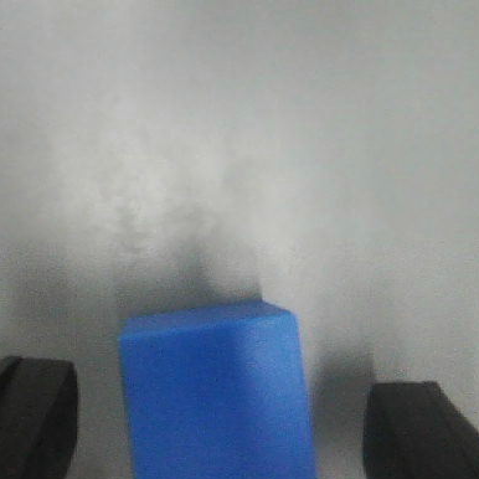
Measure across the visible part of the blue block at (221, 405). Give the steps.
True size ≈ 3.3 cm
Edges: (128, 419), (307, 394)
Apparent size = sqrt((307 - 128)^2 + (419 - 394)^2) = 181 px
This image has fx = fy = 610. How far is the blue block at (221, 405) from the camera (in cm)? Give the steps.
Distance from the camera = focal length * true size / apparent size = 610 * 3.3 / 181 = 11.1 cm
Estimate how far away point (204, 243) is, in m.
0.141
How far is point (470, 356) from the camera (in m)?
0.156
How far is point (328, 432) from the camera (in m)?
0.148
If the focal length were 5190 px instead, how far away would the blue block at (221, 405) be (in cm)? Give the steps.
Distance from the camera = focal length * true size / apparent size = 5190 * 3.3 / 181 = 94.6 cm
